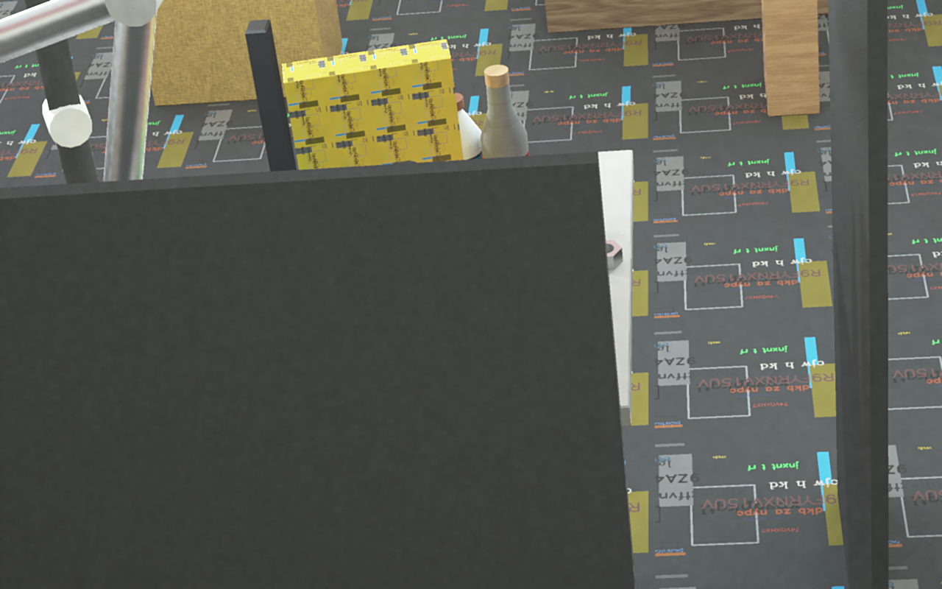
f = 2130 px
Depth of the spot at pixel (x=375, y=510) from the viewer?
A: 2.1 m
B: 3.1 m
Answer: A
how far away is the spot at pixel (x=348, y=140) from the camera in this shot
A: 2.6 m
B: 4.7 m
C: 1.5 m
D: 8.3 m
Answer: A
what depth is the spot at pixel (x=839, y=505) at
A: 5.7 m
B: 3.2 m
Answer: B
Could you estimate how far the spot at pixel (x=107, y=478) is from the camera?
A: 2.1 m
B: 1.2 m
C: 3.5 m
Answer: A
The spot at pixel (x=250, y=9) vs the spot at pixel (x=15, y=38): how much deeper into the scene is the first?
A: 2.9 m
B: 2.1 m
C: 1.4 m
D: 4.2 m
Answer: B
